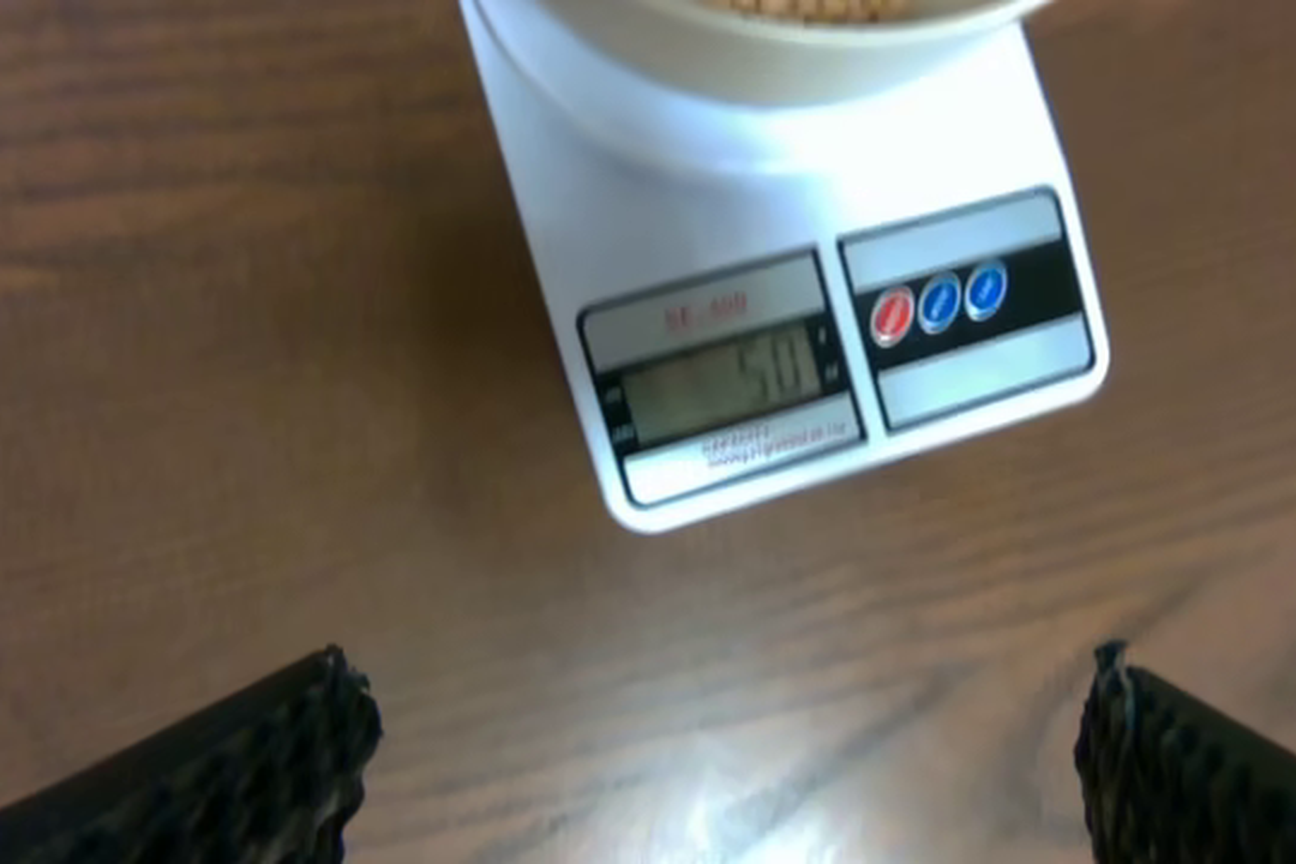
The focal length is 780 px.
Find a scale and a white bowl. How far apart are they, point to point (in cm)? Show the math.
Scale: pixel (814, 274), depth ~ 21.0 cm
White bowl: pixel (740, 58), depth ~ 13.8 cm
Gap in the image plane ~ 3.2 cm
Depth gap = 21.0 - 13.8 = 7.2 cm
Straight-line distance = sqrt(gap in the image plane**2 + depth gap**2) = sqrt(3.2**2 + 7.2**2) = 7.9 cm
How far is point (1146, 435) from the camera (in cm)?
24.0
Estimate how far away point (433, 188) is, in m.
0.220
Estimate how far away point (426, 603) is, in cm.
21.1
